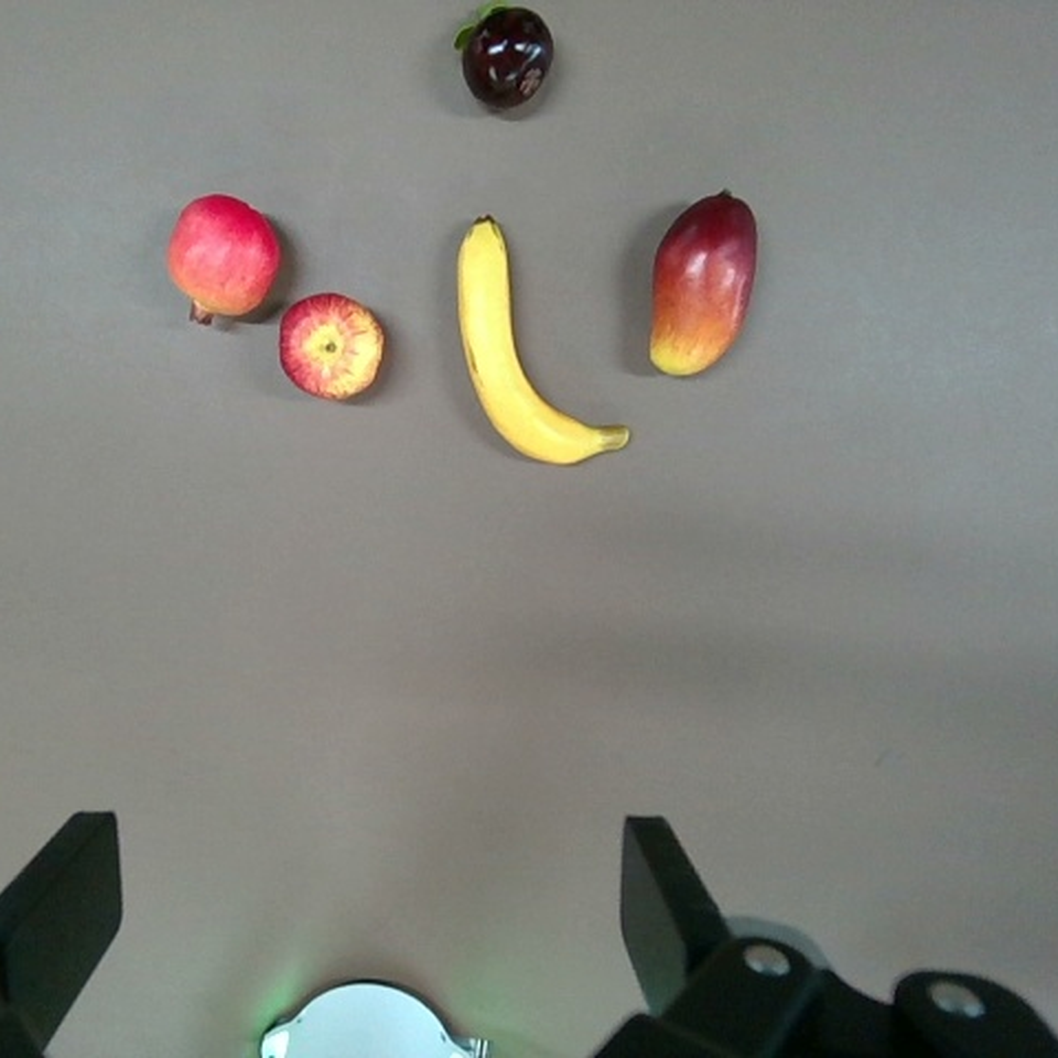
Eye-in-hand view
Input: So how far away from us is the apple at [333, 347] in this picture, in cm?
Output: ~58.3 cm
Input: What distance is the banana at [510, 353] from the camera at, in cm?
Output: ~60.5 cm
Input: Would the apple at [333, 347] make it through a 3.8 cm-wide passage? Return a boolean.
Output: False
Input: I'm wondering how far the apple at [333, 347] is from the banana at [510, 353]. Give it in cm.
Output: ~12.4 cm
